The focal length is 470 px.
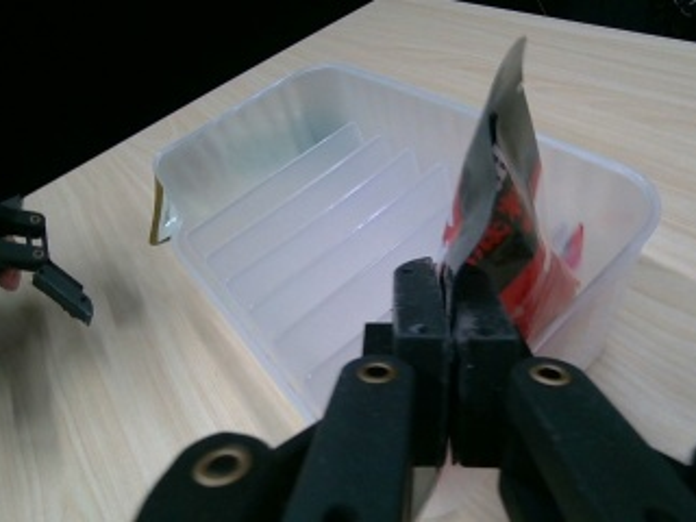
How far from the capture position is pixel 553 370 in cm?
6.7

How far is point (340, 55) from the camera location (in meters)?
0.53

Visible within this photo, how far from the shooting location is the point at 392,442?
0.06 metres

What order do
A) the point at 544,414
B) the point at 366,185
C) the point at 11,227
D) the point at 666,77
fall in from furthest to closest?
the point at 666,77, the point at 11,227, the point at 366,185, the point at 544,414

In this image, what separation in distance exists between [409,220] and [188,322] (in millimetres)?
161

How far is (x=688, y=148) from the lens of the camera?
287 mm

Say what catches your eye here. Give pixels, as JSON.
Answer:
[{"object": "red packet", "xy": [499, 207]}]

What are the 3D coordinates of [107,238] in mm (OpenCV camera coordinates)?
(-197, -19, 406)

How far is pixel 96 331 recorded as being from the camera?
33.3cm

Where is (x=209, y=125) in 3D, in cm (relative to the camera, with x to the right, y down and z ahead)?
(-8.1, -8.0, 28.6)

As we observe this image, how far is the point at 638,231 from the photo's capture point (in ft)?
0.50

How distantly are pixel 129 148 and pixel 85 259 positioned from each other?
165 millimetres

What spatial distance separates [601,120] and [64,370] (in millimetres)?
405

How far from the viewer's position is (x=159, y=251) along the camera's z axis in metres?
0.37

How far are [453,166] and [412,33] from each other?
33.2cm

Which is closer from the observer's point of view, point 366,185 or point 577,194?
point 577,194

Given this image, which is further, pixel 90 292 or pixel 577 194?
pixel 90 292

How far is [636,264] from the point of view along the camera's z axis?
242 millimetres
